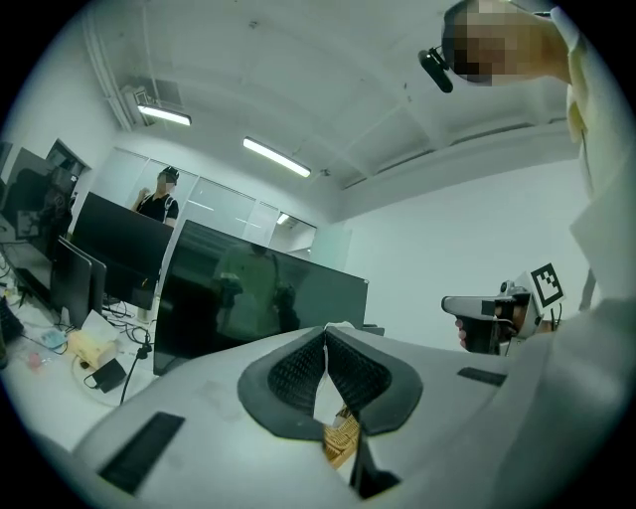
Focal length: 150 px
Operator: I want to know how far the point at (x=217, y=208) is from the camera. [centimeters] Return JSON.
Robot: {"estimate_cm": 225.6}
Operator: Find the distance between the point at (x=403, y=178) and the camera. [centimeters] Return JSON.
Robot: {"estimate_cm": 219.8}
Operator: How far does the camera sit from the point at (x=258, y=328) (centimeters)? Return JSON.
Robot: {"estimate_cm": 33.2}
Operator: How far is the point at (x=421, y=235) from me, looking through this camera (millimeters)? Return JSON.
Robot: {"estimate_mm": 1557}
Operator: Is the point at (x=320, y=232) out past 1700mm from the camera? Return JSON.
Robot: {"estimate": true}
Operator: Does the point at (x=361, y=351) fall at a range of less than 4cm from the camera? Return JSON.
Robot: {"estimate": false}
